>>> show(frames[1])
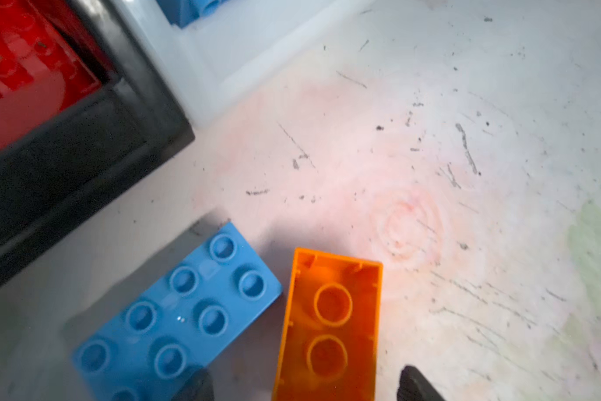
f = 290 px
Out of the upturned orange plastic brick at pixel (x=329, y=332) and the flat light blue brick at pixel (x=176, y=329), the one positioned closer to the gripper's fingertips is the upturned orange plastic brick.
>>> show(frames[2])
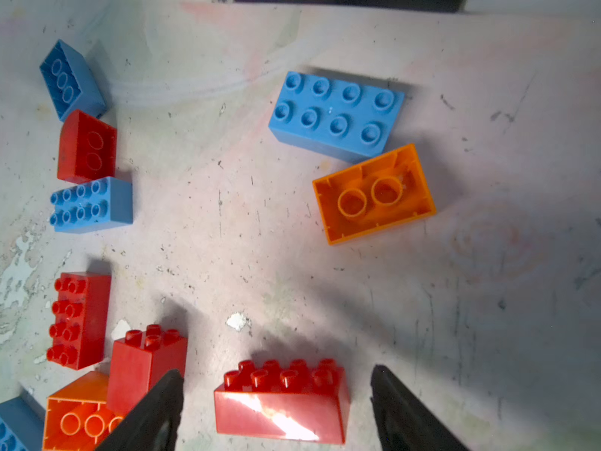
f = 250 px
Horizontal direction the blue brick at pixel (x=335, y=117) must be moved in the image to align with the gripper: left.
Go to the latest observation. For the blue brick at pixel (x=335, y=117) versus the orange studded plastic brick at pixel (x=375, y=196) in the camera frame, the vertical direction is up.
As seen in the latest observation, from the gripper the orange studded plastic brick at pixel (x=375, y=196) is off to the right.
